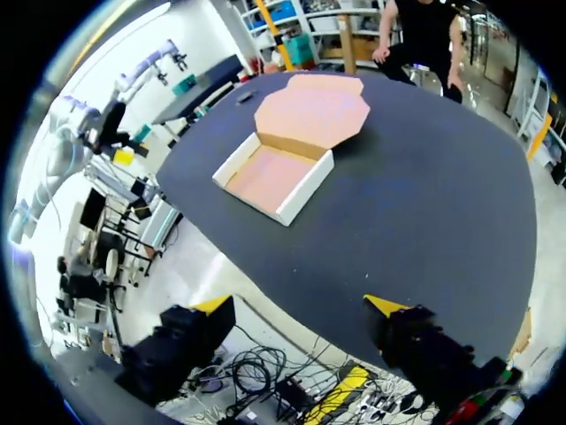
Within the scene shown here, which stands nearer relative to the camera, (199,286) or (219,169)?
(219,169)

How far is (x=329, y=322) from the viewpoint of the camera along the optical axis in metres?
0.225

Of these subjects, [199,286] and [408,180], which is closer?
[408,180]

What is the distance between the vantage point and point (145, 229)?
1.267m

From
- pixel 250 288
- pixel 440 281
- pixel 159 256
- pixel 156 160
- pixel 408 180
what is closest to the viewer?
pixel 440 281

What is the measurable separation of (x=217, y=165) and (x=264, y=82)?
507 mm

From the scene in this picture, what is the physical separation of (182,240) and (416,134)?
1.772 meters

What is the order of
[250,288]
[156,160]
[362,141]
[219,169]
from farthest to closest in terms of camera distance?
[156,160]
[250,288]
[219,169]
[362,141]

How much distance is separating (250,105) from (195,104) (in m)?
0.856

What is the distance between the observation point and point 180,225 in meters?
1.548

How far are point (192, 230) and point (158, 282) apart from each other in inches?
26.13

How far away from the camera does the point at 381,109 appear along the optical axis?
35.4 centimetres

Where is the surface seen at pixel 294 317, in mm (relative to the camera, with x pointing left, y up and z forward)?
(3, -128, 242)

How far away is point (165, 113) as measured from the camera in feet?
3.957

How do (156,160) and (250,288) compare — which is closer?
(250,288)

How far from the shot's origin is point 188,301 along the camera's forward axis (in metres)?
1.193

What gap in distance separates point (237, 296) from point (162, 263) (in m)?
1.084

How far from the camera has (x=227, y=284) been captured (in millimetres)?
1145

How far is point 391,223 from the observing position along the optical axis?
0.250 m

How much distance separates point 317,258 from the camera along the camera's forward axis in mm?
266

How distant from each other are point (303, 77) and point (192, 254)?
58.00 inches

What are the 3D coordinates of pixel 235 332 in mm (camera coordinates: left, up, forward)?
(347, -603, 900)

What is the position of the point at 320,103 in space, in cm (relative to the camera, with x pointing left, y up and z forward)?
(-4.8, 24.4, 30.4)
